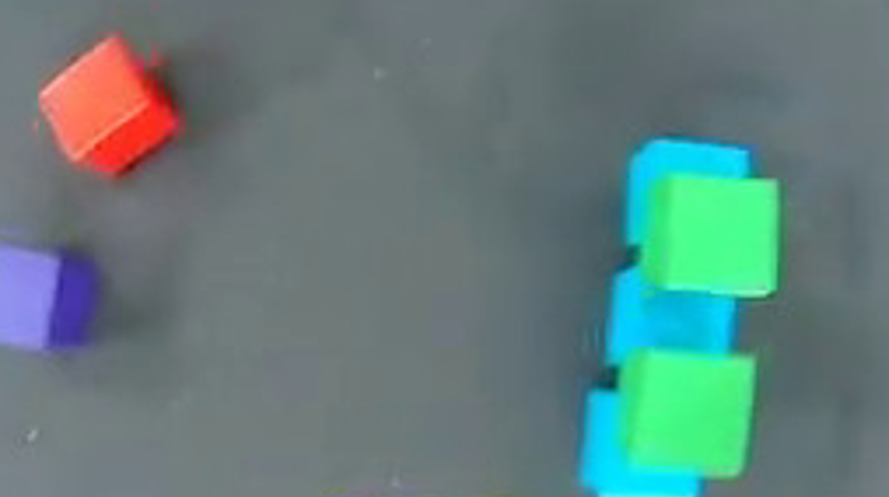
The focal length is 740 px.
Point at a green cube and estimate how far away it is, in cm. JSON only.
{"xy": [684, 400], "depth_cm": 17.5}
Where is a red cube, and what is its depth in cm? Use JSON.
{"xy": [110, 110], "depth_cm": 20.7}
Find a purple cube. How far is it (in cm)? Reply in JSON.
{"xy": [40, 295], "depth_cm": 20.6}
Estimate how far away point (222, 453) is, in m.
0.235
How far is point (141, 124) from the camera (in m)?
0.216
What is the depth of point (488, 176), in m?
0.235
